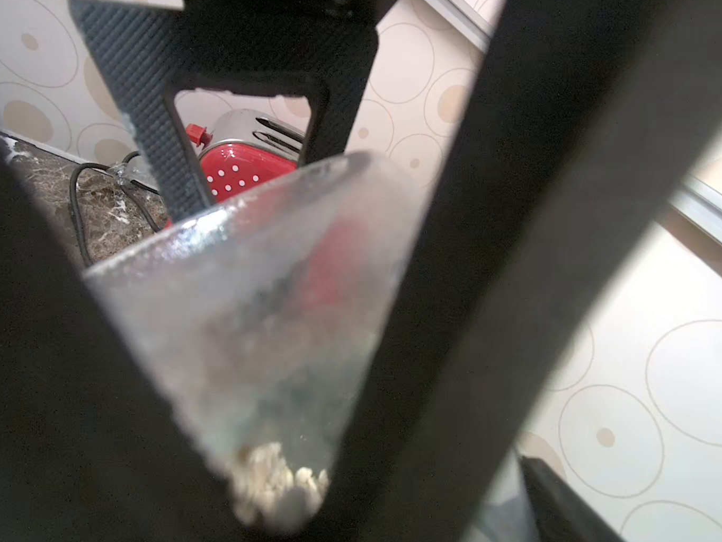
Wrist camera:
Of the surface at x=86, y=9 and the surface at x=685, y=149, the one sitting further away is the surface at x=86, y=9.
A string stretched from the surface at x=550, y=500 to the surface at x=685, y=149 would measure 7.5 cm.
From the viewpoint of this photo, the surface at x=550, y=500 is 7.4 cm away.
